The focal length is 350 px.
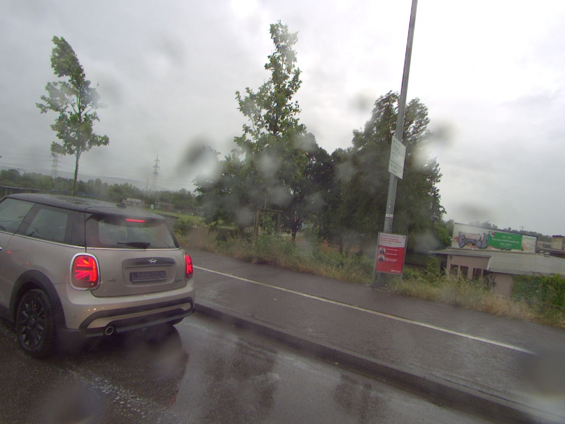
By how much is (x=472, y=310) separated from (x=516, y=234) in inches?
1951

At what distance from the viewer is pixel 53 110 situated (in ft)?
54.3

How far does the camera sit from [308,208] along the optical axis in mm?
39351

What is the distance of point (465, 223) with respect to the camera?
2007 inches

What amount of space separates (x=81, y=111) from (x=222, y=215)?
78.6ft

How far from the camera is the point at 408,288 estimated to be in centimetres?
752

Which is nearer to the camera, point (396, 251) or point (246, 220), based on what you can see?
point (396, 251)

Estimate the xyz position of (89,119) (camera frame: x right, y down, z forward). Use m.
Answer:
(-9.90, -4.57, 18.08)

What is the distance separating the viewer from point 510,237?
157 ft

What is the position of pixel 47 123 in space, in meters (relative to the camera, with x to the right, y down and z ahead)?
(-13.75, -4.96, 20.68)

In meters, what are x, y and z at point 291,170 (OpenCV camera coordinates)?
(0.28, -1.26, 10.98)

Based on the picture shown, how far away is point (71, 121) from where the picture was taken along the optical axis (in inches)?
679

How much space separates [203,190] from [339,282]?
122 ft

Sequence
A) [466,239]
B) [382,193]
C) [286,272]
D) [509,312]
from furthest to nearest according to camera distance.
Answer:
1. [466,239]
2. [382,193]
3. [286,272]
4. [509,312]

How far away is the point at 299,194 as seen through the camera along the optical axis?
48085mm

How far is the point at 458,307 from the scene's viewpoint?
6.95 metres

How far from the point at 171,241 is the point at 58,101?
656 inches

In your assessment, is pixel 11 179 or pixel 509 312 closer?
pixel 509 312

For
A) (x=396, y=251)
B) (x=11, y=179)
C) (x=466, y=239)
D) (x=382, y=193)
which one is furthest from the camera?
(x=466, y=239)

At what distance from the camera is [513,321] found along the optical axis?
6358 millimetres

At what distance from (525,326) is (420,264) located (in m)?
46.2

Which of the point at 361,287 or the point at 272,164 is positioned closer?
the point at 361,287

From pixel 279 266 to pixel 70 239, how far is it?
669 cm
